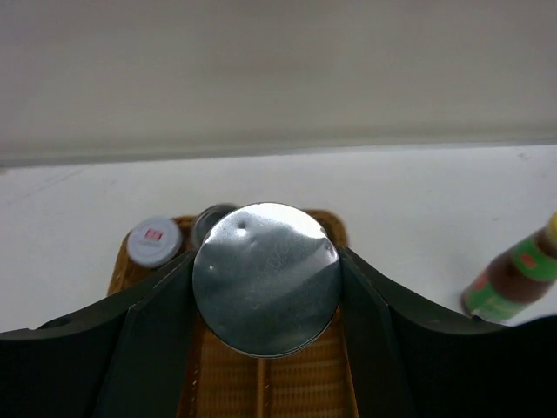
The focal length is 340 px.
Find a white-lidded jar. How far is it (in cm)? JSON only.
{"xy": [155, 239], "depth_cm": 39.6}
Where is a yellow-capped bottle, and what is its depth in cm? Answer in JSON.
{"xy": [520, 274], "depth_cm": 30.8}
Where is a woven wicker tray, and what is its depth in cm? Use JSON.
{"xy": [229, 383], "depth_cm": 38.8}
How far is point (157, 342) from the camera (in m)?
0.096
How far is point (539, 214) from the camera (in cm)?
47.7
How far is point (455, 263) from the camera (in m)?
0.449
